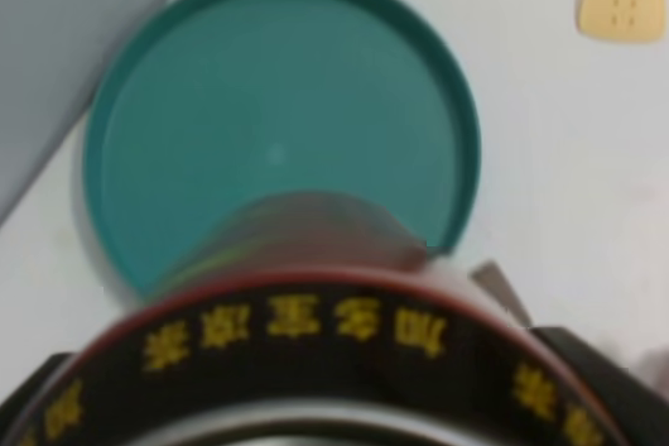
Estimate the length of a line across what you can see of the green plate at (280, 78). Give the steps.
Actual size ~ 21.6 cm
Edges: (85, 150), (468, 93)
Size in pixels = sqrt((468 - 85)**2 + (150 - 93)**2) = 387 px
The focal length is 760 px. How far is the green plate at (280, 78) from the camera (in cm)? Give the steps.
Depth = focal length * actual size / size in pixels = 760 * 21.6 / 387 = 42.4 cm
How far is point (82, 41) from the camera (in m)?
0.418
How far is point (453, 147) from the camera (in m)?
0.429
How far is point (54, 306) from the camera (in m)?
0.415
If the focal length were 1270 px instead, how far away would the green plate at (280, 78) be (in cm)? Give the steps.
Depth = focal length * actual size / size in pixels = 1270 * 21.6 / 387 = 70.9 cm
